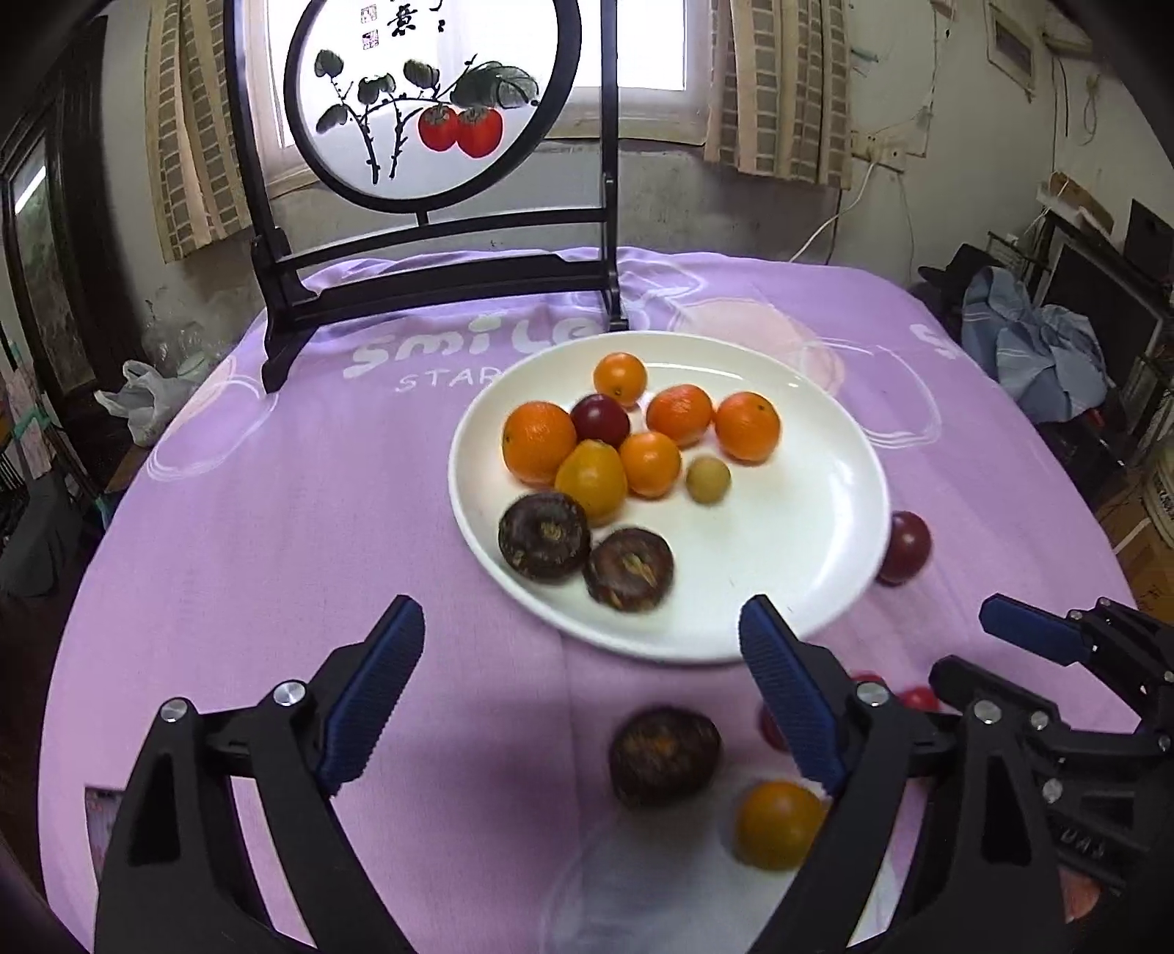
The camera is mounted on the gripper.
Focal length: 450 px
<question>If you rotated the image a half turn, which side of the dark red fruit seen at (905, 547) would the small tan fruit seen at (709, 479) be on, left or right?</question>
<answer>right</answer>
<question>If this photo were rotated 180 degrees, which side of the small tan fruit seen at (709, 479) would the dark red fruit seen at (905, 547) be on: left or right?</question>
<answer>left</answer>
